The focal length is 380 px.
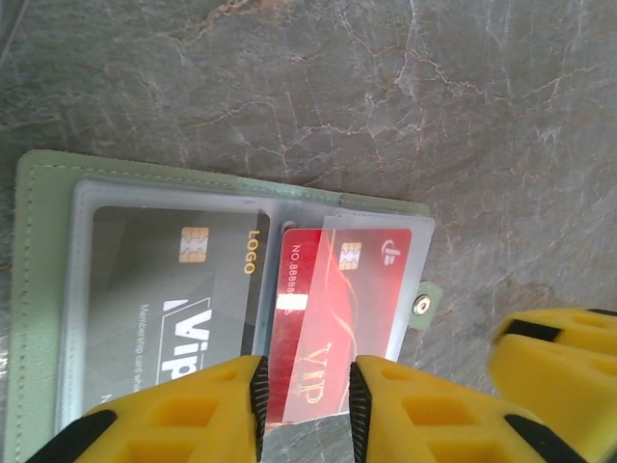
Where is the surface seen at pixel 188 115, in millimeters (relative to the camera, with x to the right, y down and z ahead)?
(-35, -35, 113)

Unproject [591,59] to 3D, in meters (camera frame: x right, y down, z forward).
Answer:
(0.189, -0.114, 0.247)

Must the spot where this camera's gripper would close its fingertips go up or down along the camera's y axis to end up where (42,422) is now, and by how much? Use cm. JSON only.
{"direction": "down", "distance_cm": 2.2}

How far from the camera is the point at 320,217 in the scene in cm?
13.8

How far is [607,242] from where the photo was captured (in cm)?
36.4

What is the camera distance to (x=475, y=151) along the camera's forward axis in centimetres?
20.1

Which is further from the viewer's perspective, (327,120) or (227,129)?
(327,120)

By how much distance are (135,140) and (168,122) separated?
0.035ft

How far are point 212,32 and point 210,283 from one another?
7.6cm

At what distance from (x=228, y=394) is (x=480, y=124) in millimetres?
186

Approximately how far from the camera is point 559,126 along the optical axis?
0.25 meters

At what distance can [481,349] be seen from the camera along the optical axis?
0.27m

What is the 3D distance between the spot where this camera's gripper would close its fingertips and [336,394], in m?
0.08

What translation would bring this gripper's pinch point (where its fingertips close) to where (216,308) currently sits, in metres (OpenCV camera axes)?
(-0.030, -0.010, 0.030)

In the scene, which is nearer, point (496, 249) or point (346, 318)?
point (346, 318)

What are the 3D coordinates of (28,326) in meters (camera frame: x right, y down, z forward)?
(-0.076, 0.026, 0.104)

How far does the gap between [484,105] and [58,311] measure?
205 mm

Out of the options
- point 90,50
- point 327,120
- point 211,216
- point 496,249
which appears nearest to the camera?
point 90,50

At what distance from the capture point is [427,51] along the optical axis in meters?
0.16

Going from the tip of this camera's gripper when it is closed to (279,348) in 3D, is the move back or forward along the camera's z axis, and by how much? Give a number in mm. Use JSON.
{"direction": "forward", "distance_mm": 49}

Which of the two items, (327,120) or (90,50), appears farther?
(327,120)

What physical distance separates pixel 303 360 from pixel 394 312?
0.05m

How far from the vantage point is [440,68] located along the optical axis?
0.17 meters

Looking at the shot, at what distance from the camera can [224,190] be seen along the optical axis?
12.2 centimetres

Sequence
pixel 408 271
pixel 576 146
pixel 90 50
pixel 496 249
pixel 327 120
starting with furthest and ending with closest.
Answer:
pixel 576 146 > pixel 496 249 > pixel 408 271 > pixel 327 120 > pixel 90 50

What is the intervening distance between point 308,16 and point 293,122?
3.5cm

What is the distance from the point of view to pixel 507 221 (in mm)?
240
